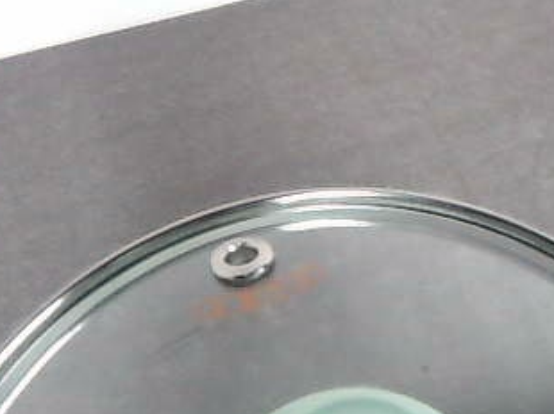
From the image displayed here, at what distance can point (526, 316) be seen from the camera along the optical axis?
6.31 inches

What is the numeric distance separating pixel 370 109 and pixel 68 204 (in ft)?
0.607

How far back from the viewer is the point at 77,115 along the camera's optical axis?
0.508 meters

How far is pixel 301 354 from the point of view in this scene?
0.155m

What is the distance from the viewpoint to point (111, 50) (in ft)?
1.768

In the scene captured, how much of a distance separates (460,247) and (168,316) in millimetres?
62

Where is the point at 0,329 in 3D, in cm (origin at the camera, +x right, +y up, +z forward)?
(-13.9, -6.3, 42.7)

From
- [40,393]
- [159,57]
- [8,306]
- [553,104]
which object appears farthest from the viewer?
[159,57]

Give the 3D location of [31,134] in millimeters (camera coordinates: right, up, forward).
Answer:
(-143, 42, 501)

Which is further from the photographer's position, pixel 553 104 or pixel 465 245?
pixel 553 104

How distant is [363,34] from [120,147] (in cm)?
17.3

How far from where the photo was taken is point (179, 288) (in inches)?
6.40

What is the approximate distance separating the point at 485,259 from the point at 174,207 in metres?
0.314

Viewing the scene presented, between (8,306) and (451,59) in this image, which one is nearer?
(8,306)

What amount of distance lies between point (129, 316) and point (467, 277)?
6.9 cm

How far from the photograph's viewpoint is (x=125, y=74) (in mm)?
526

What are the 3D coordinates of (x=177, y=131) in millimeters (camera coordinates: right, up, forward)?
(-58, 45, 498)

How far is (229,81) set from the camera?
51.9 cm

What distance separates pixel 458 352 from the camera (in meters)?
0.158

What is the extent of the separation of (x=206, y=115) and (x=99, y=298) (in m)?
0.349

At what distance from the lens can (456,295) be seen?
164 mm

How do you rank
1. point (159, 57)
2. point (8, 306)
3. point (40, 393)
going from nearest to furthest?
point (40, 393), point (8, 306), point (159, 57)

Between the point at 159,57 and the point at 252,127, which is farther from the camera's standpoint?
the point at 159,57
